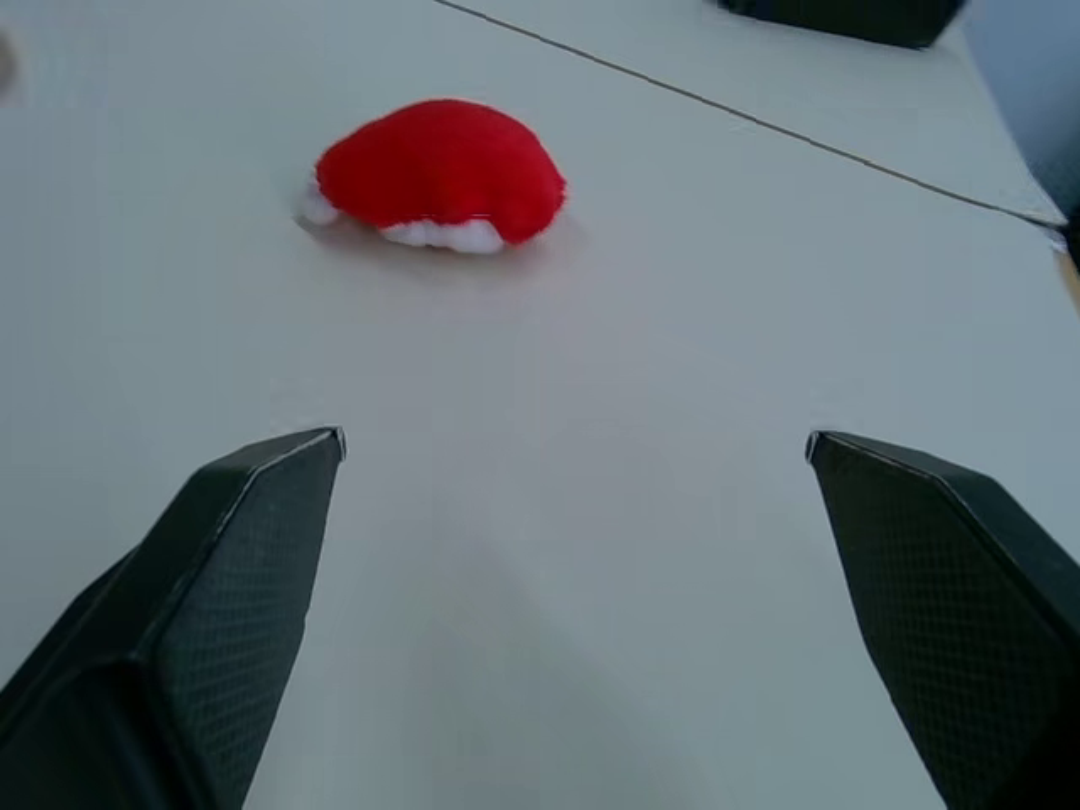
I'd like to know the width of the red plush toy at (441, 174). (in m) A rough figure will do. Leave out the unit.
0.05
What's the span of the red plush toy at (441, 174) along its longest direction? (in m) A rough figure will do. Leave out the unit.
0.08
